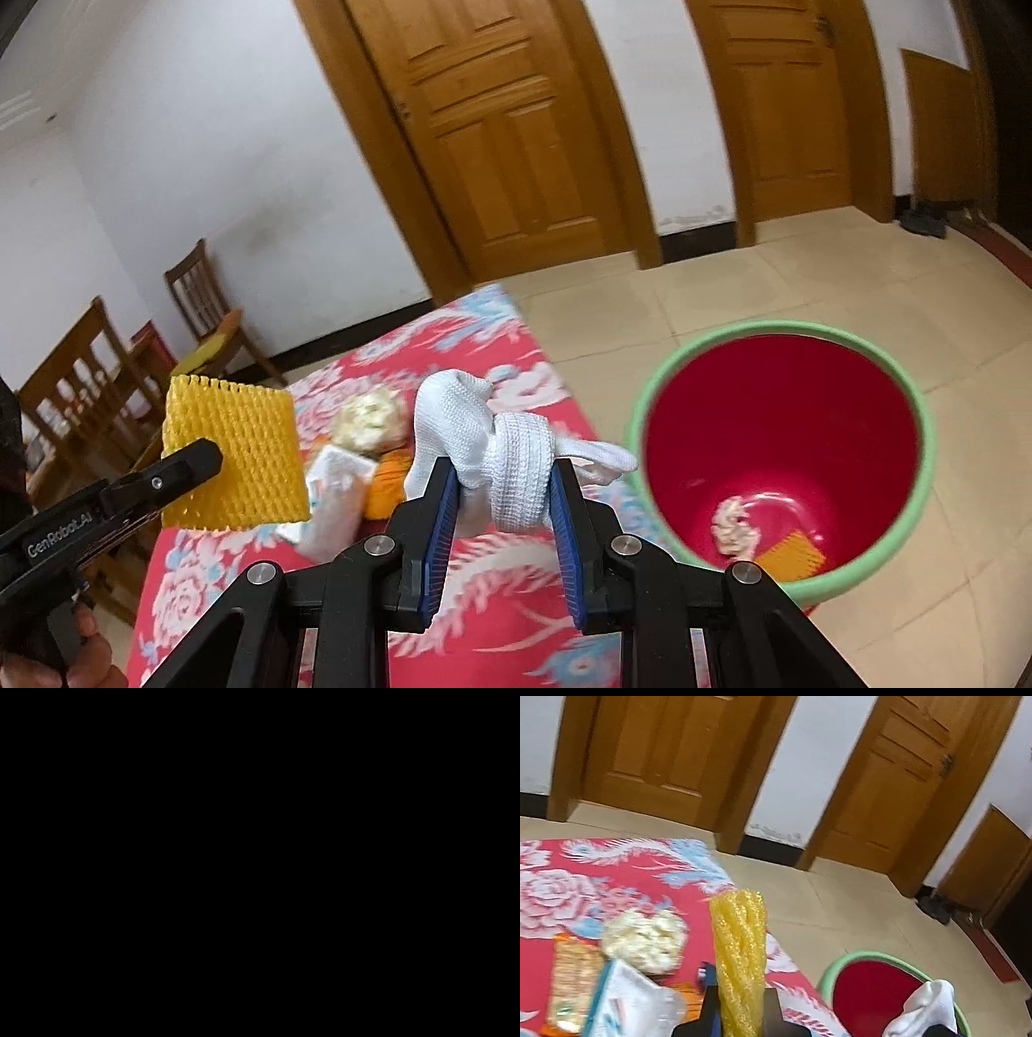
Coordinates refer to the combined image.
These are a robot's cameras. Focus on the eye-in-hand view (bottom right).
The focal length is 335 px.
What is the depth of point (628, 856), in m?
0.412
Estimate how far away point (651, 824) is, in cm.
166.1
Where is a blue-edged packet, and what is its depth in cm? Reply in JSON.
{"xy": [620, 1019], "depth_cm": 20.3}
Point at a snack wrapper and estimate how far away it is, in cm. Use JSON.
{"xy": [571, 986], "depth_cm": 21.9}
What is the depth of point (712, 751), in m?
1.561
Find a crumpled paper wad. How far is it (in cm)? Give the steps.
Pixel: (644, 935)
Edges: (601, 932), (683, 948)
Size in the image = √((683 - 601)² + (948 - 932)²) = 84 px
Actual size ≈ 6.9 cm
Distance = focal length · actual size / size in the image = 335 · 6.9 / 84 = 27.5 cm
